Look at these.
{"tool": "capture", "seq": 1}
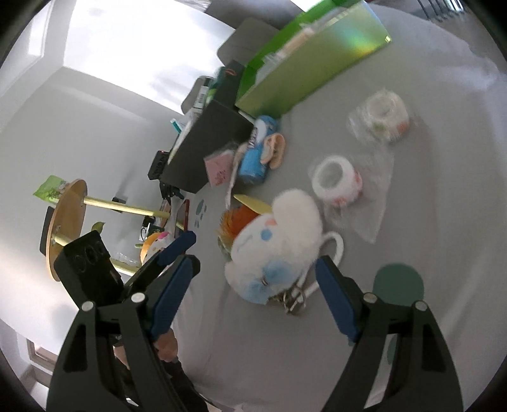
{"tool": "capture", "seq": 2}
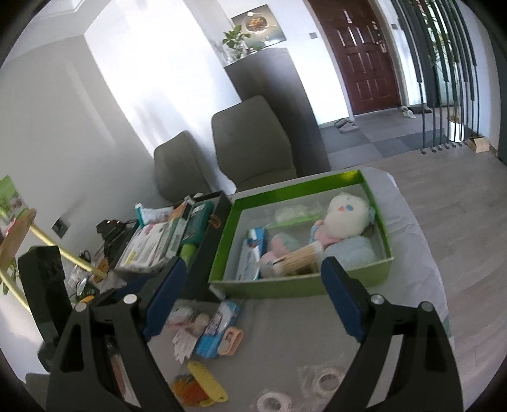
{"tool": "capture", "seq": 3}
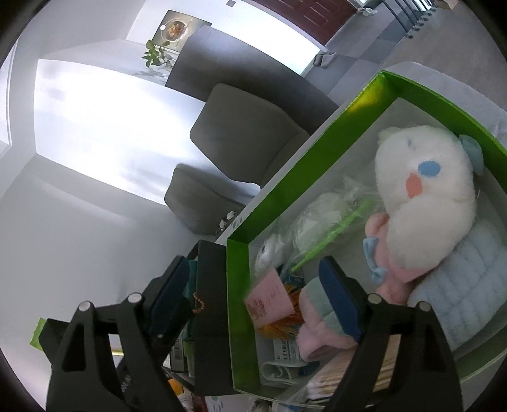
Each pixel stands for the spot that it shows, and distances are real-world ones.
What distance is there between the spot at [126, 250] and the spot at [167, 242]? 29.9 centimetres
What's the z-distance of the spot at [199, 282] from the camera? 20.7 centimetres
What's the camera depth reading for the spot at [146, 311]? 6.3 centimetres
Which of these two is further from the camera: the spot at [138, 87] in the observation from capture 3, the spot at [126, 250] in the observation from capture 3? The spot at [126, 250] in the observation from capture 3
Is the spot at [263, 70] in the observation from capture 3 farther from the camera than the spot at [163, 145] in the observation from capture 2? Nope
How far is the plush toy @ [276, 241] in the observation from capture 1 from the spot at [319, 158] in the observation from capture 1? 10.8 centimetres
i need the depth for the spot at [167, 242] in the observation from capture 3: 126.2 centimetres
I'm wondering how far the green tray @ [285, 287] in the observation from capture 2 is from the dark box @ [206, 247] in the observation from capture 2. 14.4 centimetres
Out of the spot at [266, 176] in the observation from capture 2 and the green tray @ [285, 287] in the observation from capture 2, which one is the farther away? The spot at [266, 176] in the observation from capture 2
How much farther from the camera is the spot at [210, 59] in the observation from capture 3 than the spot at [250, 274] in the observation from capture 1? 58.7 centimetres
